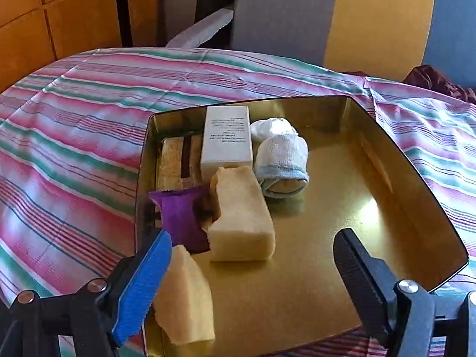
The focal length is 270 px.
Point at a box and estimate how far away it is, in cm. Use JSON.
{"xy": [227, 145], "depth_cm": 26.9}
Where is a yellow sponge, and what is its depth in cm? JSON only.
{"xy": [241, 234], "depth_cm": 20.3}
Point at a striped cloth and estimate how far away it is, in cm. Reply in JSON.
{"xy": [45, 165], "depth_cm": 30.0}
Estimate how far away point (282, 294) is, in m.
0.212
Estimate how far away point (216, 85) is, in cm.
45.9
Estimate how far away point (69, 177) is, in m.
0.292
